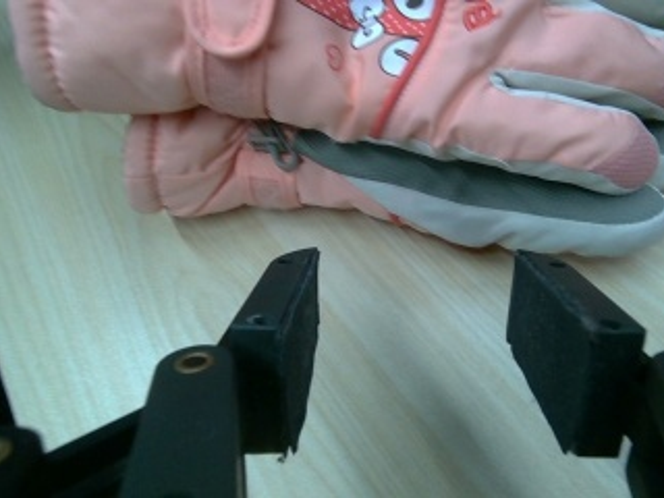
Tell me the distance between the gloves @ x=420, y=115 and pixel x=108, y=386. approx. 135 millimeters
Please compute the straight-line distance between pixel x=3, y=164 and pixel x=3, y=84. approx. 65 millimeters
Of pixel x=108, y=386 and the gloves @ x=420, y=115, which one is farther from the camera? pixel x=108, y=386
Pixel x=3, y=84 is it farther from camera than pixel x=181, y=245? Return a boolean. true
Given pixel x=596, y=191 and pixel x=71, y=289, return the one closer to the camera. pixel x=596, y=191
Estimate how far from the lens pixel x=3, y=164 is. approx. 226 millimeters
